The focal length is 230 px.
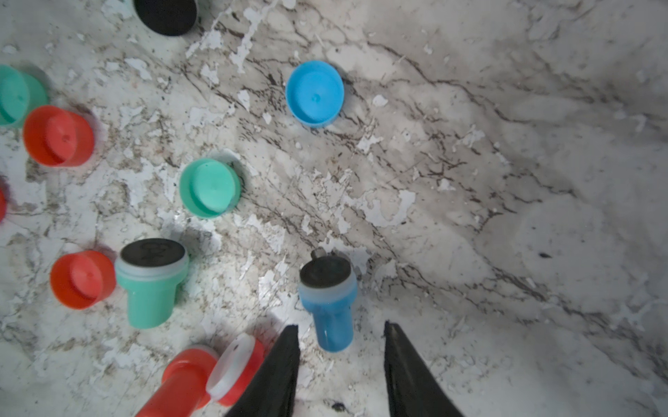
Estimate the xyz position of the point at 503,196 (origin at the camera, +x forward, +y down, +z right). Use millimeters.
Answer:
(116, -5, 84)

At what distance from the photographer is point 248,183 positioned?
0.117 meters

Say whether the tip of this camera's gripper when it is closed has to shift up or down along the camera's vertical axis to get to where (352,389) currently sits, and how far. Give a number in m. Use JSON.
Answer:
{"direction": "down", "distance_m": 0.040}

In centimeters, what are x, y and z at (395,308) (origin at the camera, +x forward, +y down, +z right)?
(12.1, 4.9, 3.1)

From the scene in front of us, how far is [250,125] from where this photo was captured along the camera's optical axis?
0.115 meters

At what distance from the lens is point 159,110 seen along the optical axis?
0.116 meters

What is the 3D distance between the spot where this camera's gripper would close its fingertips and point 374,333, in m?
0.035

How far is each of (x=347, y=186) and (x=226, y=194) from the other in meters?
0.060

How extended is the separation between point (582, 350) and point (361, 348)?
11.6 centimetres

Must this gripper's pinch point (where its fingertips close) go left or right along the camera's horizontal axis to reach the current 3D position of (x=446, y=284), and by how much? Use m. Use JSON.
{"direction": "right", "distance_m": 0.056}

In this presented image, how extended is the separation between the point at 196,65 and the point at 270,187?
0.066 metres

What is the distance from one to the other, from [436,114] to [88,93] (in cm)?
17.2

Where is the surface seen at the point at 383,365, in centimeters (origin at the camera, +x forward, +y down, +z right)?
(12.3, 7.8, 2.5)

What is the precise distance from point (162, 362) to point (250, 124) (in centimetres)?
12.7

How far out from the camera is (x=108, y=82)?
115 mm

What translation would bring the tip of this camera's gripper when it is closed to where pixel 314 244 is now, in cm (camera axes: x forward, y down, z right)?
(2.4, -3.3, -1.1)

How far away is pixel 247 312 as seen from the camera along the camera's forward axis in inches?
4.83

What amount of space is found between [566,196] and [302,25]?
152mm

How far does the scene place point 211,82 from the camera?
114 mm

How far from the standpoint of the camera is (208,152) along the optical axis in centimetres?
11.7

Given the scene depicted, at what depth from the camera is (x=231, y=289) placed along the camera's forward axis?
0.400 feet

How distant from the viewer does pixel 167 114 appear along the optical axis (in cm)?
11.6
